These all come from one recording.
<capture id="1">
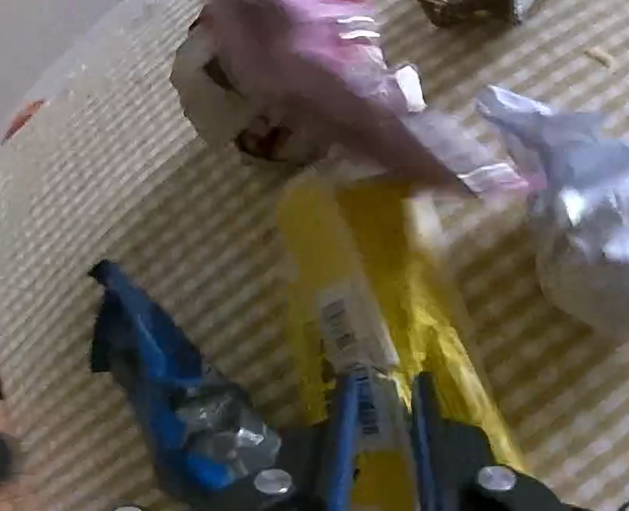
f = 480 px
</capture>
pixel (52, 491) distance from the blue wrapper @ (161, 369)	14 centimeters
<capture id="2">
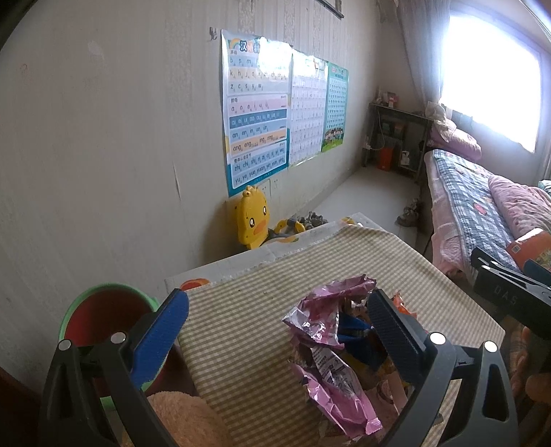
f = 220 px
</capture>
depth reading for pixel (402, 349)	6 centimeters
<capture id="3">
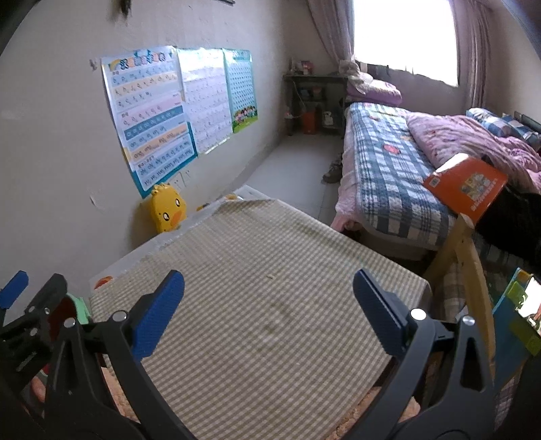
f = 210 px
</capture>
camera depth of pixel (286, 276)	36 centimeters
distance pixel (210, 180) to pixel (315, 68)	198 centimeters
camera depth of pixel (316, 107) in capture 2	106 centimeters
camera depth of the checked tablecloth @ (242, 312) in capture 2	35 centimeters
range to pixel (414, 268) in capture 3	45 centimeters
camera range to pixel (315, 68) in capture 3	202 centimeters
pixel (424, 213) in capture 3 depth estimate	39 centimeters
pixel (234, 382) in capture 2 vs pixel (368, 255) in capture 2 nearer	Pixel (234, 382) in capture 2
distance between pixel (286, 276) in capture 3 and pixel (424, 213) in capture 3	35 centimeters
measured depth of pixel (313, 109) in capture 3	217 centimeters
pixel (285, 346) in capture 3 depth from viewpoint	26 centimeters
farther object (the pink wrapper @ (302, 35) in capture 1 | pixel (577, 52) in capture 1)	Pixel (577, 52) in capture 1
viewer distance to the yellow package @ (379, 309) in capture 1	13 centimeters
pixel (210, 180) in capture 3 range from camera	114 centimeters
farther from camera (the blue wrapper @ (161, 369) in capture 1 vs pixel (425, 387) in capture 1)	The blue wrapper @ (161, 369) in capture 1
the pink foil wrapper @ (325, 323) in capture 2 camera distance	23 centimeters
